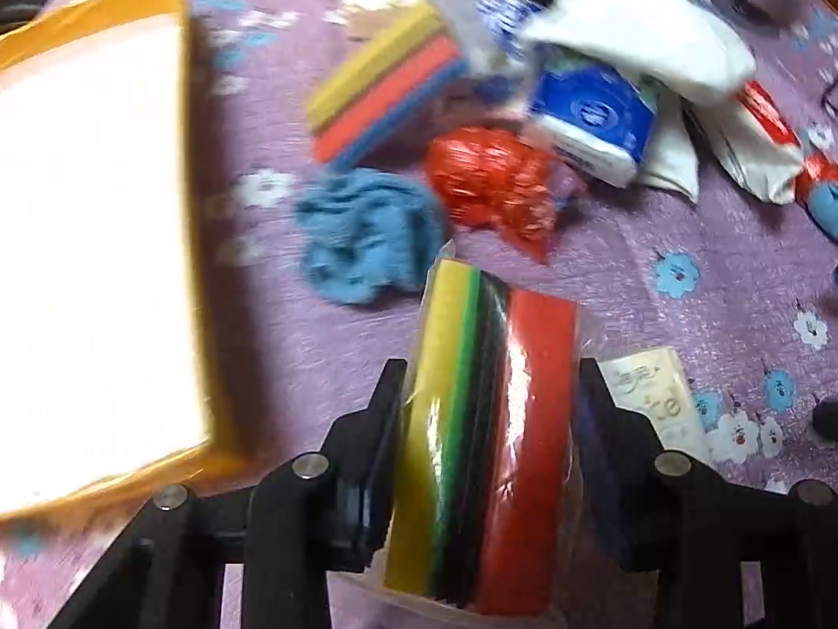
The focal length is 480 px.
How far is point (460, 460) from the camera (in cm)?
9.5
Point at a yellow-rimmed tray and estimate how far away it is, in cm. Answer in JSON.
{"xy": [179, 55], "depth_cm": 19.7}
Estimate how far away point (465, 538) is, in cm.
9.0
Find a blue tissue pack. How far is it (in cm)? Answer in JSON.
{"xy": [592, 118], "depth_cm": 20.2}
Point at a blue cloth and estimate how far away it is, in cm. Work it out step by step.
Location: (368, 236)
Edges: (301, 236), (445, 239)
Size in pixels = sqrt((445 - 301)^2 + (239 - 236)^2) = 144 px
True size: about 5.7 cm
Depth = focal length * true size / size in pixels = 480 * 5.7 / 144 = 19.0 cm
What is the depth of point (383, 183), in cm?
18.1
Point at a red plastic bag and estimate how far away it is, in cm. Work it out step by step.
Location: (494, 181)
Edges: (425, 152), (556, 209)
Size in pixels = sqrt((556 - 425)^2 + (209 - 152)^2) = 143 px
True size: about 6.3 cm
Depth = focal length * true size / size in pixels = 480 * 6.3 / 143 = 21.1 cm
